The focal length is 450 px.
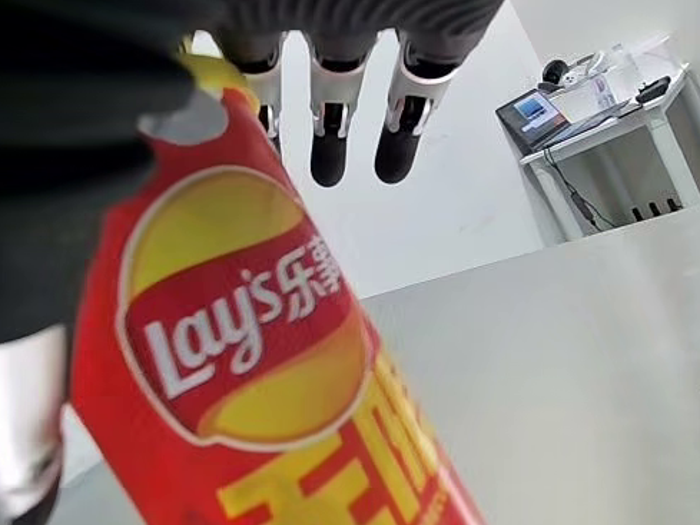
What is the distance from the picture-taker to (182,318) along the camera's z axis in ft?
0.208

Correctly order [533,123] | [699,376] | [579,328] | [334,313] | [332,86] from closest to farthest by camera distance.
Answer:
[334,313], [332,86], [699,376], [579,328], [533,123]

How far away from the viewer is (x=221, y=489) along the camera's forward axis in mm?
65

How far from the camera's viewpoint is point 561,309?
1.148 ft

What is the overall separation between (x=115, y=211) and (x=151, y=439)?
34mm

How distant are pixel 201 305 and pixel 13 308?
0.077 feet

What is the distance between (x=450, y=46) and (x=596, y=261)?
342 millimetres

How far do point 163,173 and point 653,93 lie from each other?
1.773 meters

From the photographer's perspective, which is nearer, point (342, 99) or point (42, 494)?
point (42, 494)

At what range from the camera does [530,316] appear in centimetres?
36.0

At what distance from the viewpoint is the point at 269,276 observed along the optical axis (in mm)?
69

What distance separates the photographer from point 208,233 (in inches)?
2.56

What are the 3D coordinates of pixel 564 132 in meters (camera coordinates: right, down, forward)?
(0.750, -0.463, 1.723)

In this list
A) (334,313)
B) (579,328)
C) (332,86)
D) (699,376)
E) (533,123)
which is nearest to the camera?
(334,313)

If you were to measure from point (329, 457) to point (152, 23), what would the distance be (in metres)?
0.063

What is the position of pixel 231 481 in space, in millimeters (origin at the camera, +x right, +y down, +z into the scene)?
(-17, 32, 65)

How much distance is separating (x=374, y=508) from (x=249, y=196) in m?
0.052

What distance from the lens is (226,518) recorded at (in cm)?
6.5

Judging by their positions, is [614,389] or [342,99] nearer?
[342,99]

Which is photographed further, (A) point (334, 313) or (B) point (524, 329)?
(B) point (524, 329)

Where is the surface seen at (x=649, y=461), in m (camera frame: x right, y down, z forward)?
(0.122, 0.082, 0.206)

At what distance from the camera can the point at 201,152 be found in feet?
0.216

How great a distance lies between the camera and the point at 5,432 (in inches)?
2.03
